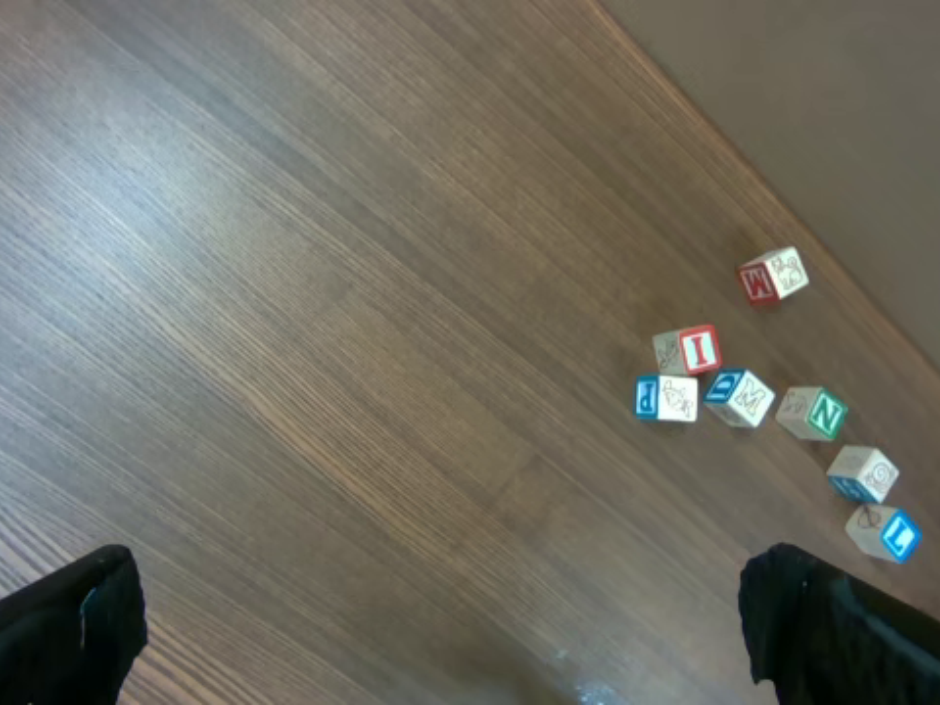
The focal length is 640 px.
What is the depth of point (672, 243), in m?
0.475
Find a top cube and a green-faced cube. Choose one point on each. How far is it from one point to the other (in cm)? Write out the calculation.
Top cube: pixel (772, 275), depth ≈ 45.9 cm
Green-faced cube: pixel (811, 414), depth ≈ 46.1 cm
Offset across the image ≈ 10.5 cm
Depth offset = 46.1 − 45.9 = 0.2 cm
Distance = √(offset across the image² + depth offset²) = √(10.5² + 0.2²) = 10.5 cm
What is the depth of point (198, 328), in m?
0.382
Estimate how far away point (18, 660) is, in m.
0.069
